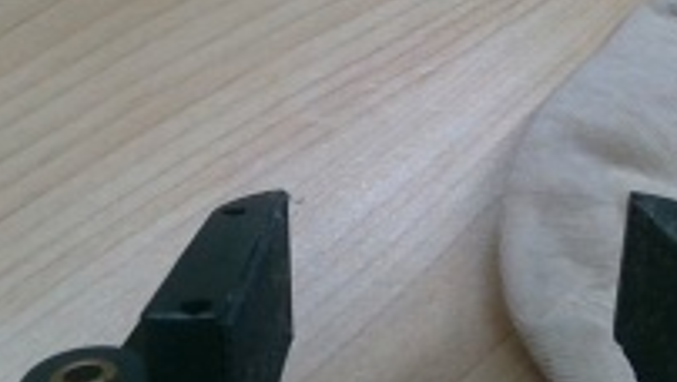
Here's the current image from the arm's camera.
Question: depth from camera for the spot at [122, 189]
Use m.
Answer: 0.157 metres

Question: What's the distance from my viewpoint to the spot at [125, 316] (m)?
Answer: 0.142 metres

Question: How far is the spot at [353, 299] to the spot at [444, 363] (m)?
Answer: 0.022 metres

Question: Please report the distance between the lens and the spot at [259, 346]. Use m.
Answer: 0.083 metres

